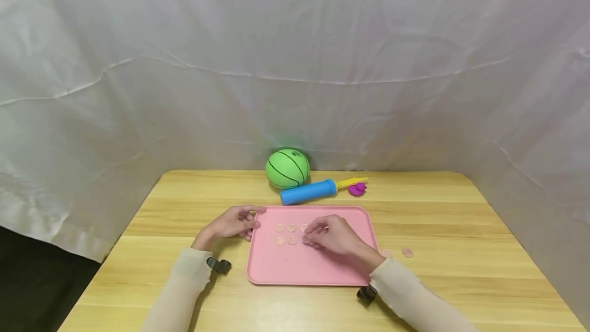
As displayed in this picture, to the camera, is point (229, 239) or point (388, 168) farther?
point (388, 168)

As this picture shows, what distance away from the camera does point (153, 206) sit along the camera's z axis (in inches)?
25.94

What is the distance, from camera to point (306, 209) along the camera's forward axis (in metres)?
0.65

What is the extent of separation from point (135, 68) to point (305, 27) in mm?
379

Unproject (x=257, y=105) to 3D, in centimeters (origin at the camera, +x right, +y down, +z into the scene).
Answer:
(-9.3, -16.5, 55.9)

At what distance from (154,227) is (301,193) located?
421 millimetres

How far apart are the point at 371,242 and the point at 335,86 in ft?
1.38

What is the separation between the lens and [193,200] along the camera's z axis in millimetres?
679

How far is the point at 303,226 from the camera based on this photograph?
608mm

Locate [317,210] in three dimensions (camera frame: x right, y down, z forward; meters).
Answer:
(0.065, 0.140, 0.648)

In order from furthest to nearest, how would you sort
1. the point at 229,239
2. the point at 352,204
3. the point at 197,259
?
1. the point at 352,204
2. the point at 229,239
3. the point at 197,259

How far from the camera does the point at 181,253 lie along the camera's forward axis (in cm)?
44.8

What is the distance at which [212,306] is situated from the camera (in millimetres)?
465

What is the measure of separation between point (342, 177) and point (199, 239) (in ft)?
1.51

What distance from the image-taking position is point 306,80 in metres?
0.50

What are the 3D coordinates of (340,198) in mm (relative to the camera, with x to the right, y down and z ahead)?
(136, 109, 679)

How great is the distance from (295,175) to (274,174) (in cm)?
6.0

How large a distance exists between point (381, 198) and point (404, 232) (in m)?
0.12

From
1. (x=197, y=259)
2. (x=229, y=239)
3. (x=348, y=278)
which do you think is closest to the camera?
(x=197, y=259)

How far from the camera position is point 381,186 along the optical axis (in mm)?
710

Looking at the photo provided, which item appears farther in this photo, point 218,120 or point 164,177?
point 164,177

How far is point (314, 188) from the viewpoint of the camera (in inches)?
26.34

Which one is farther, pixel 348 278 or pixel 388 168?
pixel 388 168
